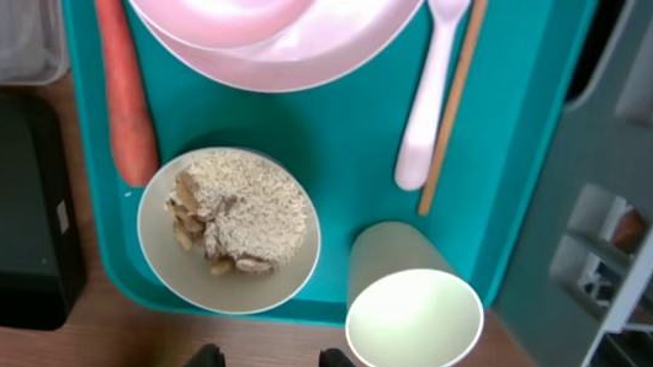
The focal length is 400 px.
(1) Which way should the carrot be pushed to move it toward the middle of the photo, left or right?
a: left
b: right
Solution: b: right
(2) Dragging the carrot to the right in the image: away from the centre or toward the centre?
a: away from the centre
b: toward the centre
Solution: b: toward the centre
